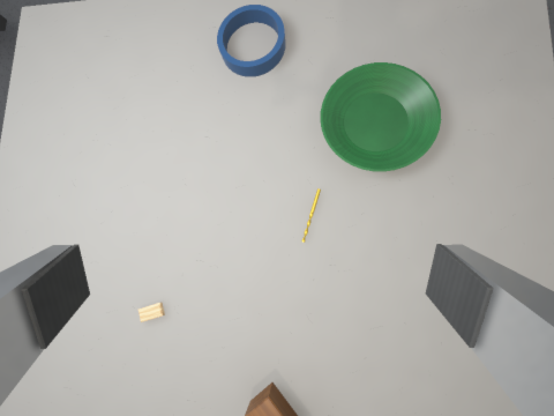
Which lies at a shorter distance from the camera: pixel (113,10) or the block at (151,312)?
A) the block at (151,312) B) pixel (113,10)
A

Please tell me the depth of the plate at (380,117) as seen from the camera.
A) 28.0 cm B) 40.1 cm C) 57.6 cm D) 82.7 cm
B

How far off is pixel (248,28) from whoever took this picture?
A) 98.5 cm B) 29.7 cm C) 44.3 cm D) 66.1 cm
C

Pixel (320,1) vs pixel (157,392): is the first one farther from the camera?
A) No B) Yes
B

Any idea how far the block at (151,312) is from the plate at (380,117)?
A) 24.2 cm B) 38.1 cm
B

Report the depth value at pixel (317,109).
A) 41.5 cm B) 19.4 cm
A

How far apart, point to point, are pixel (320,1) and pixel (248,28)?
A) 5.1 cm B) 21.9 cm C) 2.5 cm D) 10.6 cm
D

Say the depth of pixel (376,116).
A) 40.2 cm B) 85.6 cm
A

